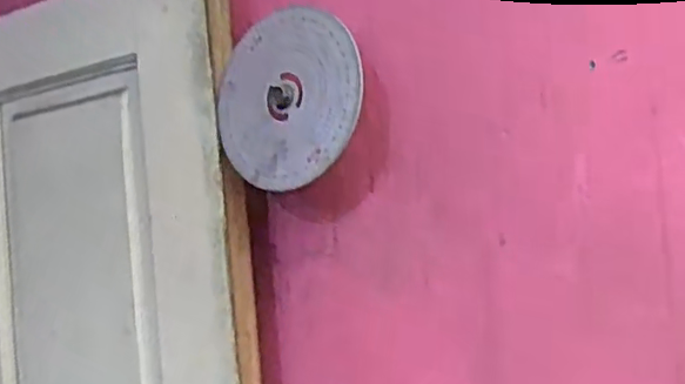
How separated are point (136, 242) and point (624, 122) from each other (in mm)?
477

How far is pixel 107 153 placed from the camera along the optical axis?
0.82 m

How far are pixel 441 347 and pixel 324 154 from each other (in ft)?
0.65

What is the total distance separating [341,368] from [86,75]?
40.1cm

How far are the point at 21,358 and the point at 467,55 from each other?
61.8cm

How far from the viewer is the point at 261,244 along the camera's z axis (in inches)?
28.73

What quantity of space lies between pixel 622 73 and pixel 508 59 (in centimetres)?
9.7

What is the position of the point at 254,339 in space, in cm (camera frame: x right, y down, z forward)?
(-8.6, 14.5, 70.1)

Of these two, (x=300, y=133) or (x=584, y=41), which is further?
(x=300, y=133)

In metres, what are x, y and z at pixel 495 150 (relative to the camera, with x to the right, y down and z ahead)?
(0.124, -0.033, 0.580)

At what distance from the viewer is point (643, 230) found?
0.51 meters

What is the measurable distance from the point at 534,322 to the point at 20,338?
1.963ft

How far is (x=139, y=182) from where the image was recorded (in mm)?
730

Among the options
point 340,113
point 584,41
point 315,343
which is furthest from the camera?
point 315,343

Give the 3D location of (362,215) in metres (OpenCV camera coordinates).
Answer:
(0.019, 0.022, 0.668)

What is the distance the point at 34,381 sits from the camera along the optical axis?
83.1cm

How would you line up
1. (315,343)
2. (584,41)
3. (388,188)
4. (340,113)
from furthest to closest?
(315,343) → (388,188) → (340,113) → (584,41)

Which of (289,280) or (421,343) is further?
(289,280)

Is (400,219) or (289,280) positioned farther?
(289,280)

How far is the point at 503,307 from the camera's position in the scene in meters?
0.58

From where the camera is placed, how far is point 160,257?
71.7 centimetres

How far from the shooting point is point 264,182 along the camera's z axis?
24.68 inches

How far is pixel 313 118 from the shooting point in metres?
0.61
